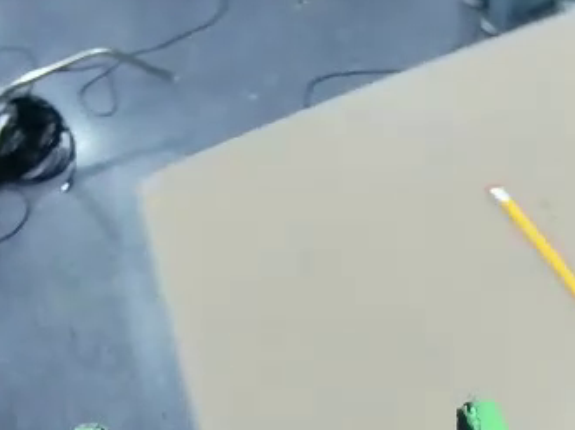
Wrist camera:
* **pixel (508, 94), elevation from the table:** 0.0 centimetres
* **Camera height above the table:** 46.0 centimetres
